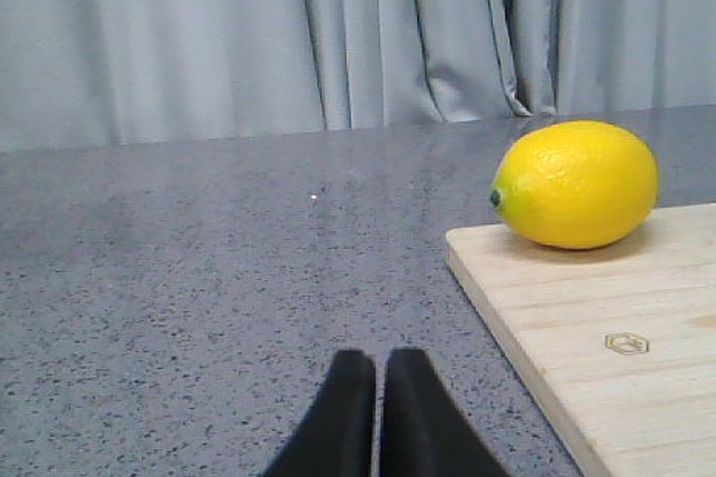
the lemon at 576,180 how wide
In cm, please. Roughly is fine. 8
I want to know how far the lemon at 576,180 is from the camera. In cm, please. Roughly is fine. 36
